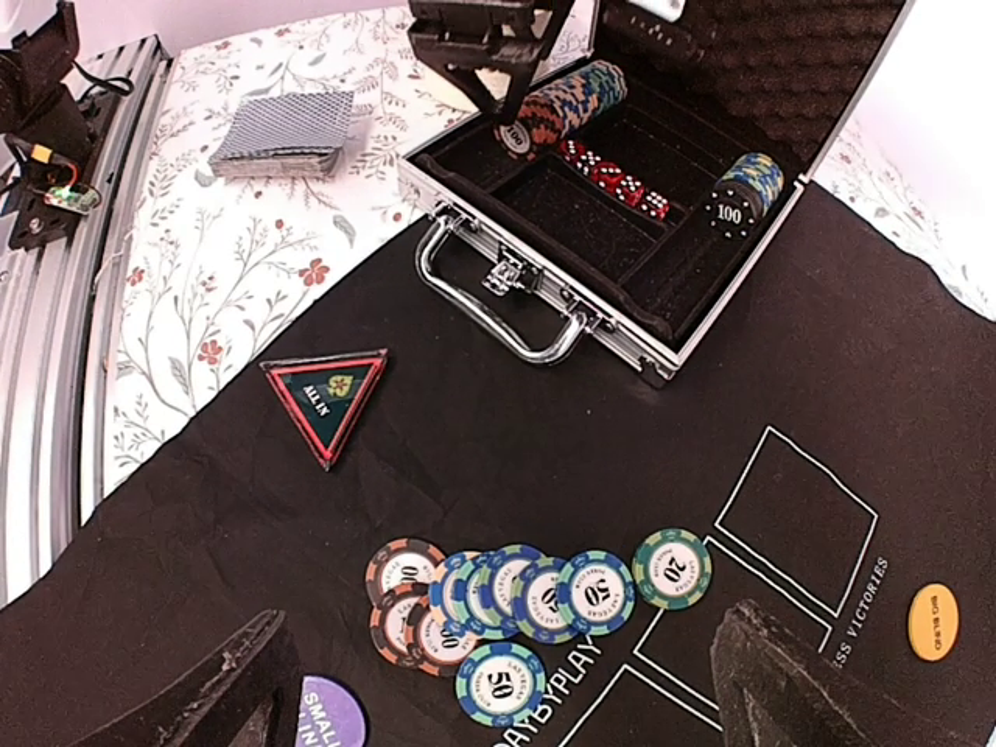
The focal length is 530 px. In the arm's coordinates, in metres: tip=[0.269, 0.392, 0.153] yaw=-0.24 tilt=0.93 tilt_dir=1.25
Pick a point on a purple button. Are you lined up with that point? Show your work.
Purple button: at (330, 716)
Where the gripper would land if it went straight down: (478, 634)
Gap right in the picture: about -0.033 m
Gap up in the picture: about -0.015 m
Picture right, in the arm's axes = (cos(yaw), sin(yaw)) = (cos(-0.24), sin(-0.24)) = (0.971, -0.238)
Picture up, in the arm's axes = (-sin(yaw), cos(yaw)) = (0.238, 0.971)
Move = gap right * picture right + gap up * picture up = -0.033 * (0.971, -0.238) + (-0.015) * (0.238, 0.971) = (-0.036, -0.007) m
Target = tip + move = (0.269, 0.392) + (-0.036, -0.007) = (0.233, 0.385) m
Distance to move = sqrt((-0.036)^2 + (-0.007)^2) = 0.037 m
Lined up (within 0.02 m)? 0.037 >= 0.02, so no
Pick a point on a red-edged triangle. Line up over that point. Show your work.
Red-edged triangle: at (322, 392)
Where the gripper would land if it went straight down: (478, 634)
Gap right in the picture: about -0.079 m
Gap up in the picture: about 0.118 m
Picture right, in the arm's axes = (cos(yaw), sin(yaw)) = (cos(-0.24), sin(-0.24)) = (0.971, -0.238)
Picture up, in the arm's axes = (-sin(yaw), cos(yaw)) = (0.238, 0.971)
Move = gap right * picture right + gap up * picture up = -0.079 * (0.971, -0.238) + 0.118 * (0.238, 0.971) = (-0.049, 0.133) m
Target = tip + move = (0.269, 0.392) + (-0.049, 0.133) = (0.220, 0.525) m
Distance to move = sqrt((-0.049)^2 + 0.133^2) = 0.142 m
Already lined up (within 0.02 m)? 0.142 >= 0.02, so no
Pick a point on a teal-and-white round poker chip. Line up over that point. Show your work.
Teal-and-white round poker chip: at (596, 590)
Where the gripper would land if it went straight down: (478, 634)
Gap right in the picture: about 0.055 m
Gap up in the picture: about 0.019 m
Picture right, in the arm's axes = (cos(yaw), sin(yaw)) = (cos(-0.24), sin(-0.24)) = (0.971, -0.238)
Picture up, in the arm's axes = (-sin(yaw), cos(yaw)) = (0.238, 0.971)
Move = gap right * picture right + gap up * picture up = 0.055 * (0.971, -0.238) + 0.019 * (0.238, 0.971) = (0.058, 0.005) m
Target = tip + move = (0.269, 0.392) + (0.058, 0.005) = (0.327, 0.397) m
Distance to move = sqrt(0.058^2 + 0.005^2) = 0.058 m
Already lined up (within 0.02 m)? 0.058 >= 0.02, so no
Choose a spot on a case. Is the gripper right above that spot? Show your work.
Case: at (749, 77)
Where the gripper would land if it went straight down: (478, 634)
Gap right in the picture: about 0.189 m
Gap up in the picture: about 0.330 m
Picture right, in the arm's axes = (cos(yaw), sin(yaw)) = (cos(-0.24), sin(-0.24)) = (0.971, -0.238)
Picture up, in the arm's axes = (-sin(yaw), cos(yaw)) = (0.238, 0.971)
Move = gap right * picture right + gap up * picture up = 0.189 * (0.971, -0.238) + 0.330 * (0.238, 0.971) = (0.262, 0.275) m
Target = tip + move = (0.269, 0.392) + (0.262, 0.275) = (0.531, 0.667) m
Distance to move = sqrt(0.262^2 + 0.275^2) = 0.380 m
Lined up (within 0.02 m)? 0.380 >= 0.02, so no
